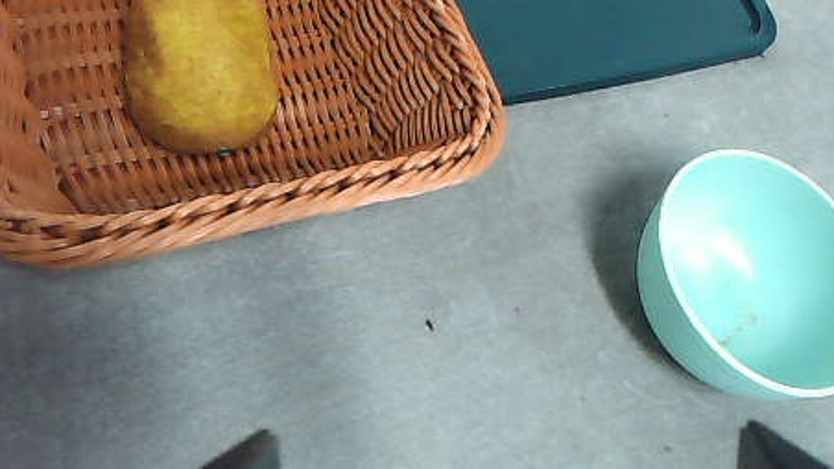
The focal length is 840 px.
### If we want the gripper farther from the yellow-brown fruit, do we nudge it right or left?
right

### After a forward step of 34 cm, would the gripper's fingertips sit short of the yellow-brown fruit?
nope

